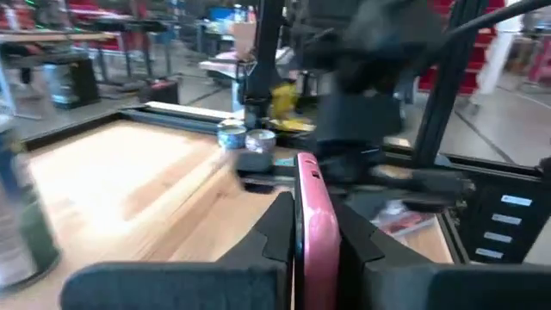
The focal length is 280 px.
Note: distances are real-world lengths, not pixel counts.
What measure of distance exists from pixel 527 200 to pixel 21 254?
2.443ft

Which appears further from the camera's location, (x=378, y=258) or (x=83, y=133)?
(x=83, y=133)

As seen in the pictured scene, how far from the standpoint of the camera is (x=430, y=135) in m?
0.532

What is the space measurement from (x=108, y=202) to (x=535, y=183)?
2.360 feet

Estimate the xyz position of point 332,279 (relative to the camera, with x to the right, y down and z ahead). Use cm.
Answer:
(1.4, 3.0, 6.9)

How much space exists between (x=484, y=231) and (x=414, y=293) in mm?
653

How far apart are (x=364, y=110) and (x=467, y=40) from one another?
422 millimetres

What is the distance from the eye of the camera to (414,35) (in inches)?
7.45

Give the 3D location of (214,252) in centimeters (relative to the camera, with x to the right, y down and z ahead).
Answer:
(-7.4, 11.3, 32.8)

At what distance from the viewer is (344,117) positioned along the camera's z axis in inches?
7.12

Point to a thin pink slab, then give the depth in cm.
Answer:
[316, 232], 6.9 cm

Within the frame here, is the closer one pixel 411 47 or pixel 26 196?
pixel 411 47

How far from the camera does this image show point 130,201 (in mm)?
412

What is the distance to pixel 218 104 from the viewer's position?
3467 mm

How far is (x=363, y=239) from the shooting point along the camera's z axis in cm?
6.8

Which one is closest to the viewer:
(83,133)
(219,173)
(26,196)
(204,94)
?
(26,196)

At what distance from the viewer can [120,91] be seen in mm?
3758

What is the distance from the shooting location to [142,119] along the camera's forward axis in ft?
2.377
